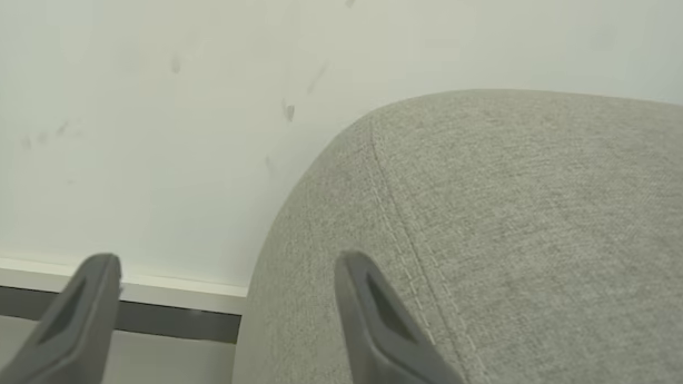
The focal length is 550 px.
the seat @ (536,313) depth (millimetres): 135
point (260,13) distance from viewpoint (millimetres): 388
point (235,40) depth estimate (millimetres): 394
